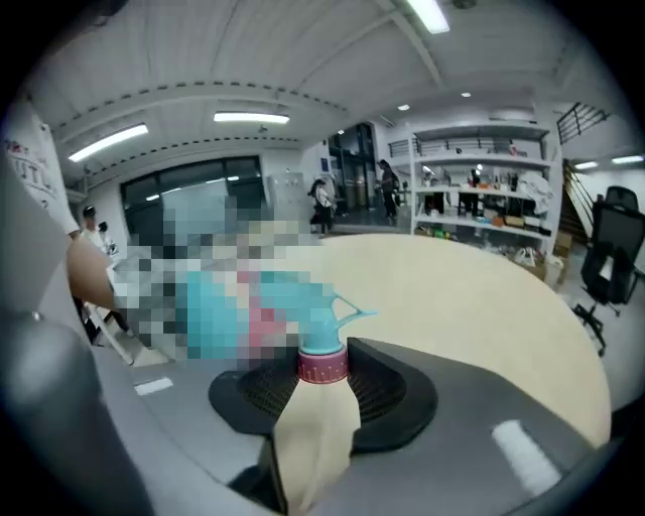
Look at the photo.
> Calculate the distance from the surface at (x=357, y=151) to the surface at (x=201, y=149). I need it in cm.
533.3 cm
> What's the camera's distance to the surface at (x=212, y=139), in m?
2.315 m
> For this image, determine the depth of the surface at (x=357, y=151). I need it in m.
5.235 m
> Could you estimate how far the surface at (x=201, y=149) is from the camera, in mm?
2360 mm
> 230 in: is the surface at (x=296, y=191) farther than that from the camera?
No
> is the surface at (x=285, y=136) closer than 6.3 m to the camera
Yes
